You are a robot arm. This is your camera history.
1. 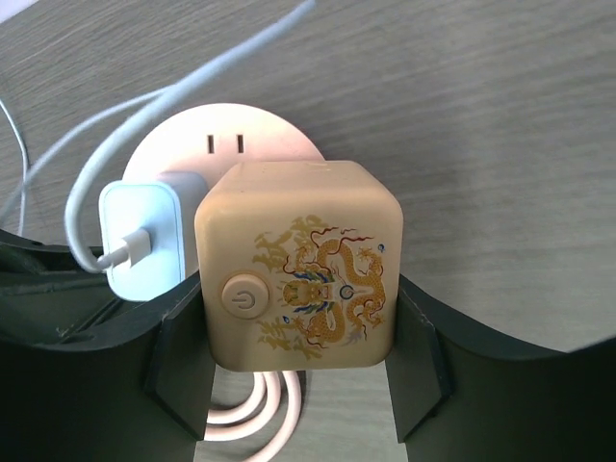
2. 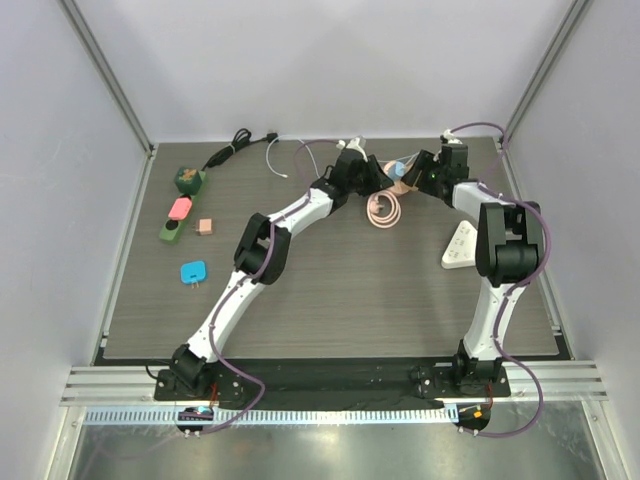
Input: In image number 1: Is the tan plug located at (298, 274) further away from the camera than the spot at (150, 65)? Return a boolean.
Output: false
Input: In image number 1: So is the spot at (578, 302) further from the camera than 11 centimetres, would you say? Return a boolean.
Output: true
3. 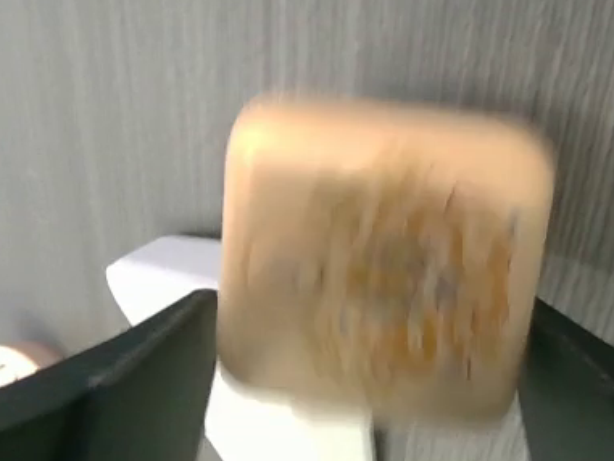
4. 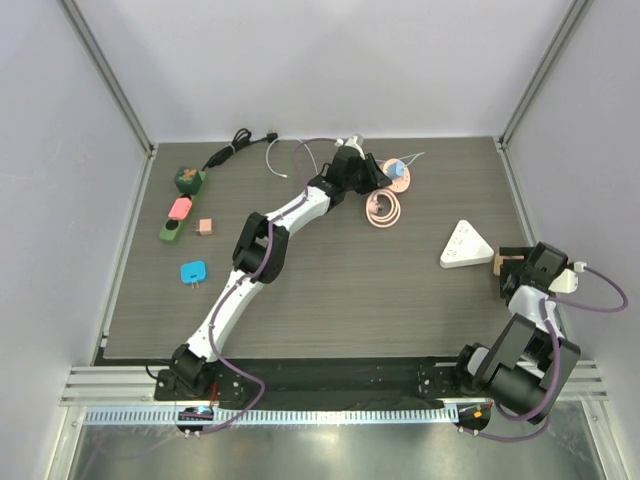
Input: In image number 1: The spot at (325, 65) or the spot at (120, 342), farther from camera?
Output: the spot at (325, 65)
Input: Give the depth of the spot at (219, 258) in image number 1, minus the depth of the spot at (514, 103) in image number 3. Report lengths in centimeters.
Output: -5.4 centimetres
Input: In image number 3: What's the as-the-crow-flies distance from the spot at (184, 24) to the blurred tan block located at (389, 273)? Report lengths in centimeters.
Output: 15.5 centimetres
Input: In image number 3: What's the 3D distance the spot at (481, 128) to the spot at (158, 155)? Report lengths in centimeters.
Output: 18.6 centimetres
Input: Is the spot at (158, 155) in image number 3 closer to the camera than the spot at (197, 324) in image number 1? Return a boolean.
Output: false
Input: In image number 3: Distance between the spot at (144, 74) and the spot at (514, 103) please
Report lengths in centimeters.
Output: 17.1 centimetres
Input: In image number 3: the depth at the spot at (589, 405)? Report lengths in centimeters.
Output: 9.1 centimetres
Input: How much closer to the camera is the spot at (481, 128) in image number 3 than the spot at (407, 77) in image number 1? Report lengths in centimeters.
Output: 5.6 centimetres
